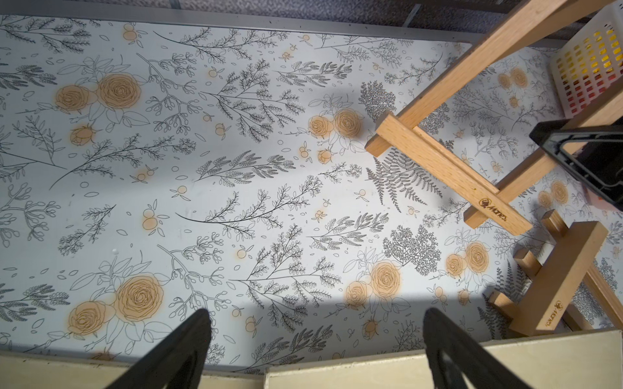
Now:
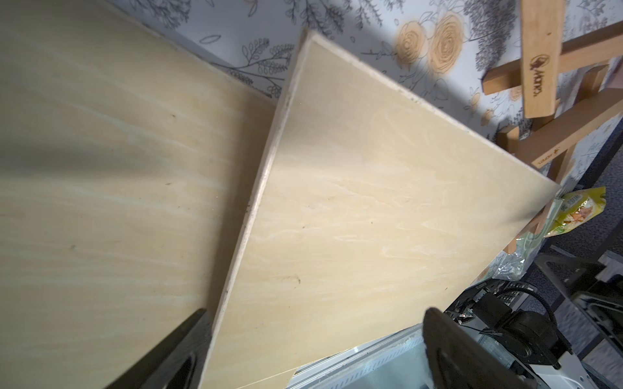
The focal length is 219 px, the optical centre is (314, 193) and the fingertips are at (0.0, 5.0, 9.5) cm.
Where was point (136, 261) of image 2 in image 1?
out of view
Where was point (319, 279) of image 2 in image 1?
out of view
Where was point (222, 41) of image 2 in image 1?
[241, 356]
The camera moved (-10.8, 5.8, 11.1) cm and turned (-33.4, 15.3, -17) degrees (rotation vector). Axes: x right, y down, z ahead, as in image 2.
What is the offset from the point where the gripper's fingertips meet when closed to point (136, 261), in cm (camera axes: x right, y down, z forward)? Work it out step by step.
Same point in image 1: out of view, so can't triangulate
Estimated depth ~ 13.9 cm
Right of the camera ~ -11.4 cm
Down from the camera ~ 4.1 cm
From the fingertips = (right, down, depth) - fingertips = (-11.4, 4.1, 13.9) - (0.0, 5.0, 9.5) = (-11.4, -0.9, 4.4) cm
Would closing now pinch that exact spot? no
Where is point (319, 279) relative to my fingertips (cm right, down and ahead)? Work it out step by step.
Same point in image 1: out of view, so can't triangulate
Estimated depth ~ 18.1 cm
Right of the camera ~ 0.4 cm
Down from the camera ~ 6.7 cm
From the fingertips = (right, down, depth) - fingertips = (0.4, 6.7, 18.1) - (0.0, 5.0, 9.5) = (0.4, 1.7, 8.6) cm
Would closing now pinch that exact spot? no
